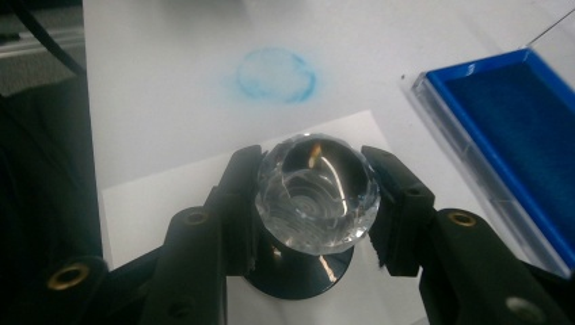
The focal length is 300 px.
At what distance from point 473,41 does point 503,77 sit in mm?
53

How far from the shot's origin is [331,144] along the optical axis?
0.288 ft

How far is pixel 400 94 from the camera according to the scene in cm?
18.6

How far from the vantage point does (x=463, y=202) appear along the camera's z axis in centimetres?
15.5

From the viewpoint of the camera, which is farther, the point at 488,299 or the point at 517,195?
the point at 517,195

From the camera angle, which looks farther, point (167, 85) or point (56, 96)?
point (56, 96)

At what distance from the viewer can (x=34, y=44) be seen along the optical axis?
1.04 meters

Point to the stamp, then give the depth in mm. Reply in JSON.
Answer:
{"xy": [316, 197], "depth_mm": 83}

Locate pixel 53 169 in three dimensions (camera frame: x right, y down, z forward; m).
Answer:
(-0.155, 0.005, 0.195)

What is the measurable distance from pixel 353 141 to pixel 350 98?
0.103ft

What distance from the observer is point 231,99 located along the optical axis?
0.17 m

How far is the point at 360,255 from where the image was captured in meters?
0.14

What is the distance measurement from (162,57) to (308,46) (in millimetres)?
94

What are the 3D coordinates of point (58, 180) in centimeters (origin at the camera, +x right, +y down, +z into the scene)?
(-15.0, 1.2, 19.2)

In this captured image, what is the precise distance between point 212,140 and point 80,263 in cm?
10.3

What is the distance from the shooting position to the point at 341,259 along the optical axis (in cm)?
12.3

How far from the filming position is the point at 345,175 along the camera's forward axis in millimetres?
85

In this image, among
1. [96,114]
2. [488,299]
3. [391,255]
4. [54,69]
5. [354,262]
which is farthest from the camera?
[54,69]
